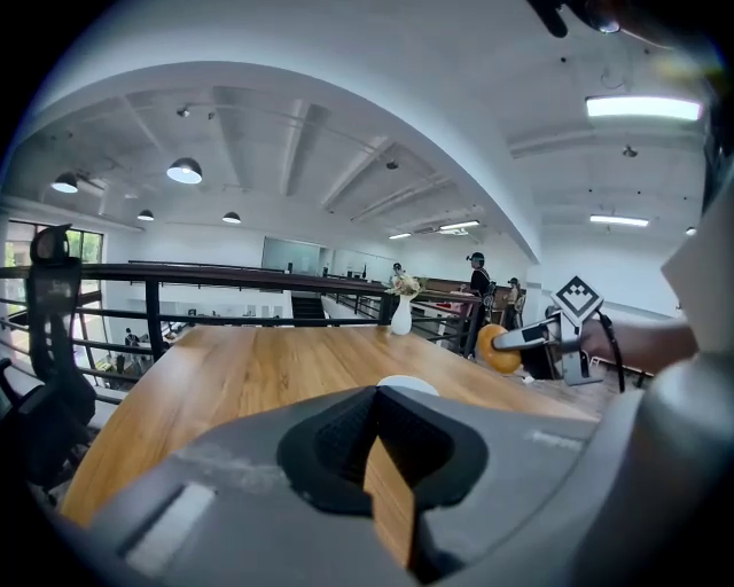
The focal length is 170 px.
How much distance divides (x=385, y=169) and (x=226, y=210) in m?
4.777

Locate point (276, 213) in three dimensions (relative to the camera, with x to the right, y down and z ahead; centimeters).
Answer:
(-295.7, -264.3, 486.5)

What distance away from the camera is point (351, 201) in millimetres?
4852

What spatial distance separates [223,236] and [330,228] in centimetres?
351.7

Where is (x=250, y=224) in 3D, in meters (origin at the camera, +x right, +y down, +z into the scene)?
(-3.671, -2.231, 4.523)

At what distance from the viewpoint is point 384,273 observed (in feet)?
18.920

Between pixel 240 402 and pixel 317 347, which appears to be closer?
pixel 240 402

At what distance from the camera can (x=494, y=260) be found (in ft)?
13.856

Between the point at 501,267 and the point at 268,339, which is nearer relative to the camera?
the point at 268,339

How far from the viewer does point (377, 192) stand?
417.6 cm

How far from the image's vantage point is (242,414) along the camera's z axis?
235 mm

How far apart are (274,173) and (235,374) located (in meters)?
5.353

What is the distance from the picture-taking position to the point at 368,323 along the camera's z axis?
1.069 meters

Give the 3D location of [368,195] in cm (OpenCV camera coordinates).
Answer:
(-1.4, -279.5, 440.3)

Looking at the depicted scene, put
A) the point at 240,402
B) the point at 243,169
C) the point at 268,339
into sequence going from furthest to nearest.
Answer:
1. the point at 243,169
2. the point at 268,339
3. the point at 240,402

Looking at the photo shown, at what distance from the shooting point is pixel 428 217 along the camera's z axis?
4.704m

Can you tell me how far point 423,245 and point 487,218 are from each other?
2.270m

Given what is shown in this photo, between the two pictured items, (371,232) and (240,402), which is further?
(371,232)

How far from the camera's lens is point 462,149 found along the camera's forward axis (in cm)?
124.9

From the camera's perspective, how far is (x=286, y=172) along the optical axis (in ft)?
11.919

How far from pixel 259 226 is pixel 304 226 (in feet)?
4.705

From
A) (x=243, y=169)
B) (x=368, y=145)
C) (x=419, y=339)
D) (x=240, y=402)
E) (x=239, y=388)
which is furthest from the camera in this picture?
(x=243, y=169)

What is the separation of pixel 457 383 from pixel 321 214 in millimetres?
6197
